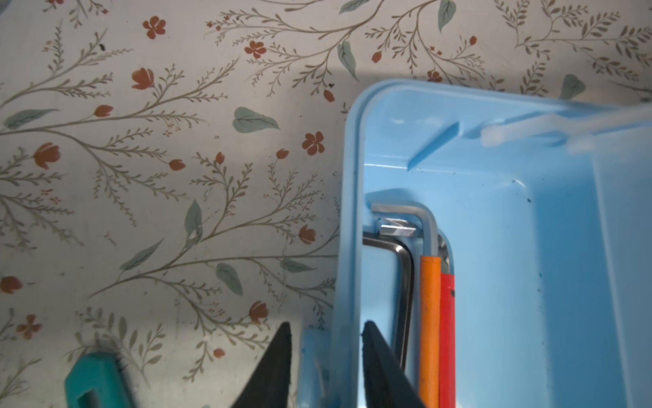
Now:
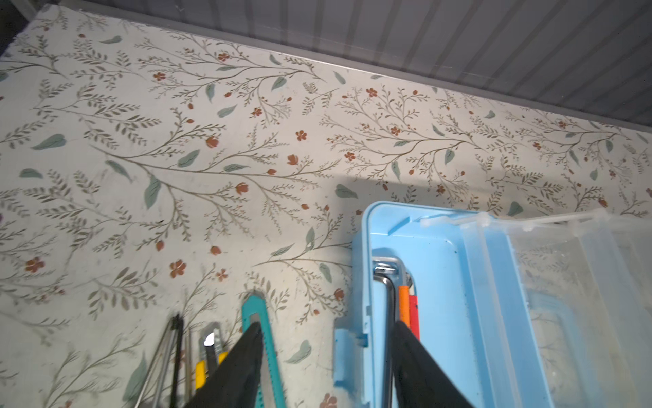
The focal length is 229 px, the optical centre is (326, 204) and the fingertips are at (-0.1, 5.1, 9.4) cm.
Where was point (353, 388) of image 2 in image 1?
out of view
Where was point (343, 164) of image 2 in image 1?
[244, 67]
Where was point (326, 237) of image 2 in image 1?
[224, 214]
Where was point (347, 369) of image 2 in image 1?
out of view
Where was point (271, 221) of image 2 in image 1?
[114, 205]
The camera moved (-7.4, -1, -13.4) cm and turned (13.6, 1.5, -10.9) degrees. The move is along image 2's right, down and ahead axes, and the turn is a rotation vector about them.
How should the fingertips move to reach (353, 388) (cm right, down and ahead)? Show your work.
Same point in image 1: out of view, so can't triangulate
Depth ≈ 19.4 cm
Right of the camera ≈ 2.3 cm
Down from the camera ≈ 14.6 cm
From the fingertips = (right, down, depth) − fingertips = (2.3, 14.6, 19.4) − (-0.1, 5.1, 9.4) = (2.4, 9.5, 10.0) cm
Between the fingers? no
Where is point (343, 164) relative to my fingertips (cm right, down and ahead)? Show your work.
Same point in image 1: (244, 67)
Lens distortion: small
Corrected for the turn = (244, 67) rotated by (-13.6, -1.5, 10.9) degrees = (266, 120)
Shift in x = 266 − 343 = -77 px
Pixels from centre = 266 − 326 = -60 px
Depth = (focal length × move right − pixels from centre × move ahead) / shift = (229 × (-7.4) − (-60) × (-13.4)) / (-77) = (-1694.6 − 804) / (-77) = -2498.6 / (-77) = 32.4 cm
Right of the camera ≈ 2.4 cm
Down from the camera ≈ -5.2 cm
From the fingertips = (right, down, depth) − fingertips = (2.4, -5.2, 32.4) − (-0.1, 5.1, 9.4) = (2.5, -10.3, 23.0) cm
Between the fingers? no
